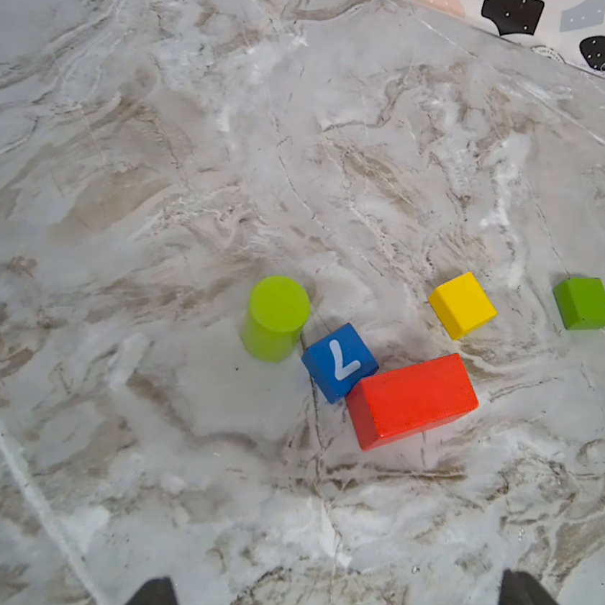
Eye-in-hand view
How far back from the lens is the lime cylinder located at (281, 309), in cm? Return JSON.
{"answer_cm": 23.7}
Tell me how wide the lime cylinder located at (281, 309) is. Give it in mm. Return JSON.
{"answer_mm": 27}
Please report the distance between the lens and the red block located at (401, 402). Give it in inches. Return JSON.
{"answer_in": 9.6}
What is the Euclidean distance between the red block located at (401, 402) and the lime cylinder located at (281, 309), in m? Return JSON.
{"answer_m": 0.074}
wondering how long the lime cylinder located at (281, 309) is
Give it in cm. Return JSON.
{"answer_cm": 4.3}
